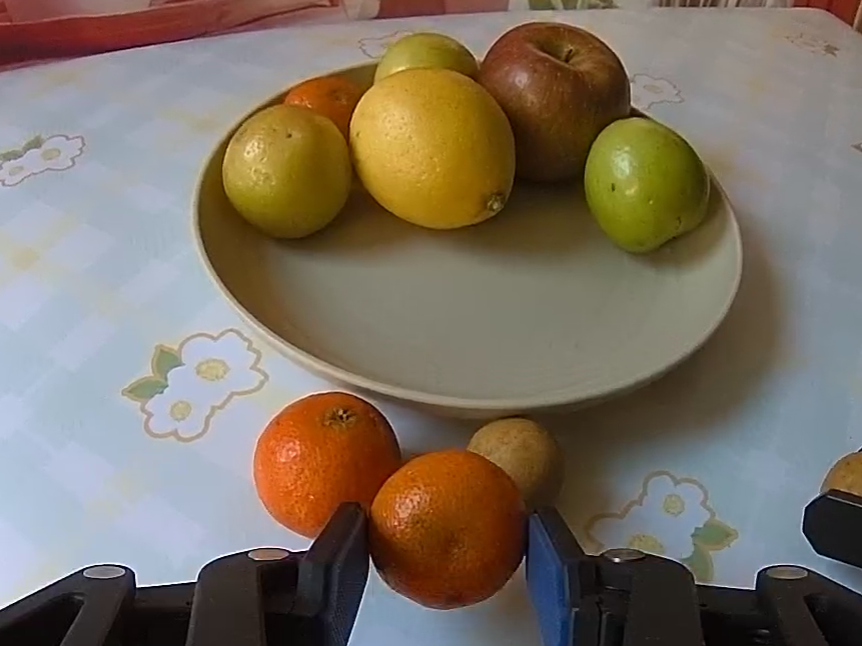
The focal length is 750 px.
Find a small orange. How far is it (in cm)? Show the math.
Position in the image: (449, 518)
Edges: (447, 450), (447, 607)
Size in the image = 607 - 450 = 157 px
Physical size: about 3.3 cm
Depth = focal length * physical size / size in the image = 750 * 3.3 / 157 = 15.8 cm
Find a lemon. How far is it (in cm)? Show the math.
Position in the image: (433, 144)
Edges: (350, 148), (514, 148)
Size in the image = 514 - 350 = 164 px
Physical size: about 5.6 cm
Depth = focal length * physical size / size in the image = 750 * 5.6 / 164 = 25.6 cm
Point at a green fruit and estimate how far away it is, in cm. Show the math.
Position in the image: (649, 184)
Edges: (611, 124), (676, 237)
Size in the image = sqrt((676 - 611)^2 + (237 - 124)^2) = 130 px
Physical size: about 4.7 cm
Depth = focal length * physical size / size in the image = 750 * 4.7 / 130 = 27.1 cm
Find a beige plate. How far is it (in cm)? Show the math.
Position in the image: (521, 311)
Edges: (203, 262), (726, 312)
Size in the image = sqrt((726 - 203)^2 + (312 - 262)^2) = 525 px
Physical size: about 16.6 cm
Depth = focal length * physical size / size in the image = 750 * 16.6 / 525 = 23.7 cm
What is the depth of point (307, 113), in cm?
24.6
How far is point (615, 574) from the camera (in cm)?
10.8
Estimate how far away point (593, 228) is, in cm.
28.5
